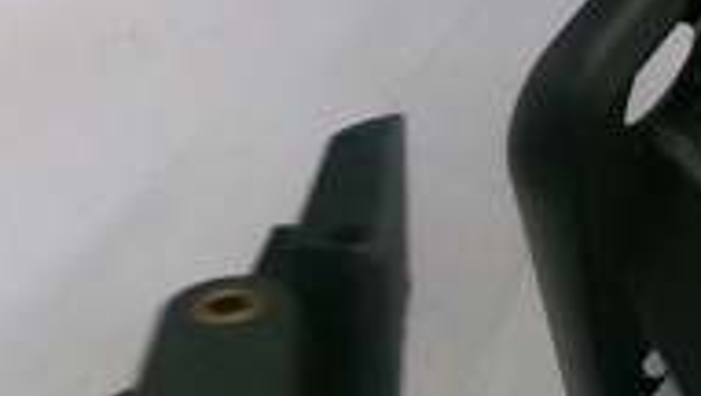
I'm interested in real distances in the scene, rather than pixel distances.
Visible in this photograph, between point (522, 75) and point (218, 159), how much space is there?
0.609 feet

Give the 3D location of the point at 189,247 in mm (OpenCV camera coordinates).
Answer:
(-60, 19, 316)

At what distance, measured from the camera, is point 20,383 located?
26.5 cm

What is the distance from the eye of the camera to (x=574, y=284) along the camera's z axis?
0.371 ft

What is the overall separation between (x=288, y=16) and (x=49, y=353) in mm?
231

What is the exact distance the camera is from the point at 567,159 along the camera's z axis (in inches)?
3.94

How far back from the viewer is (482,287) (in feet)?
1.081

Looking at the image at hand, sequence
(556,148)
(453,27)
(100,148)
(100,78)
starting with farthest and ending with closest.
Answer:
(453,27), (100,78), (100,148), (556,148)

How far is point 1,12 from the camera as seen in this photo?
1.289ft

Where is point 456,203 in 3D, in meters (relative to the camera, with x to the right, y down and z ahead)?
(0.049, 0.003, 0.362)

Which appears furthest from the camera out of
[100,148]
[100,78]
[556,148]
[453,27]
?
[453,27]

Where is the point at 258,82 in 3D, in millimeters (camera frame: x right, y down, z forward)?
(-41, -54, 394)

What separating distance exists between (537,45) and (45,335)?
317mm

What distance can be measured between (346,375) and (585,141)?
0.138 ft

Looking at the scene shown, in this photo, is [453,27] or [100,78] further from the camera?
[453,27]

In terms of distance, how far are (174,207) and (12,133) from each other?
0.232ft

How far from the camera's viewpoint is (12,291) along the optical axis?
28.8 centimetres

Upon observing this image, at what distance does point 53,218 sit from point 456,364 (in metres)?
0.159

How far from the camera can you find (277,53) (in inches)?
16.26

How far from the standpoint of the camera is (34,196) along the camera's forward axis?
12.58 inches

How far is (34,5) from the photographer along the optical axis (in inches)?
15.78
